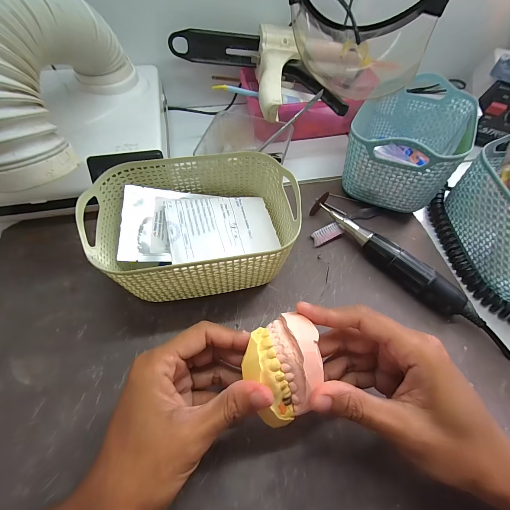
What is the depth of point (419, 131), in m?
0.28
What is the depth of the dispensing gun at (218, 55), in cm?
32.8
